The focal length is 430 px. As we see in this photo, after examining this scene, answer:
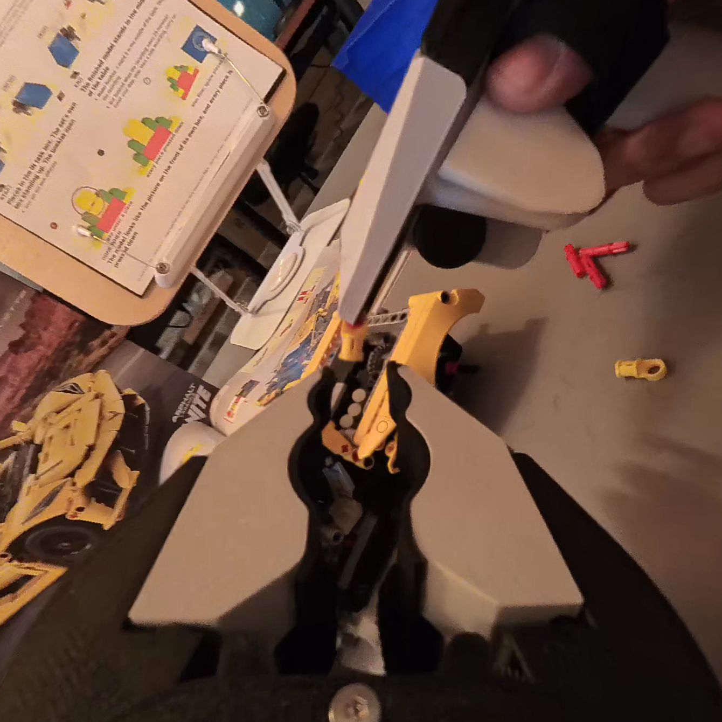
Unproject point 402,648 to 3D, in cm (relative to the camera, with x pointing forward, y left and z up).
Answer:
(16.9, -1.8, -12.3)

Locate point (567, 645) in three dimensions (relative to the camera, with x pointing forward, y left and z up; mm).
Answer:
(55, -29, -40)

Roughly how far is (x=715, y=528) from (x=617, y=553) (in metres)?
0.086

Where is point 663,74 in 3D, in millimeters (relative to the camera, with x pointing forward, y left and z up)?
(132, -85, 79)

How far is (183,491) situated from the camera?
0.083m

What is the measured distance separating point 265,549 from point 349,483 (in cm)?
14.7

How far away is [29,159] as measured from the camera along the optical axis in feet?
1.480

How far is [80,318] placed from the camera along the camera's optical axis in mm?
462

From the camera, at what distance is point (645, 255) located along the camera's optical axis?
0.657ft

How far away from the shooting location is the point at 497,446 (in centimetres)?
9.5

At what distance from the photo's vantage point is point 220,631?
0.058 m

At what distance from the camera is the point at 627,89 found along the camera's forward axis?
0.380ft

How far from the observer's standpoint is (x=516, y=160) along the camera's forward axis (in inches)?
4.65

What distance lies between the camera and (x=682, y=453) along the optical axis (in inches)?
5.62
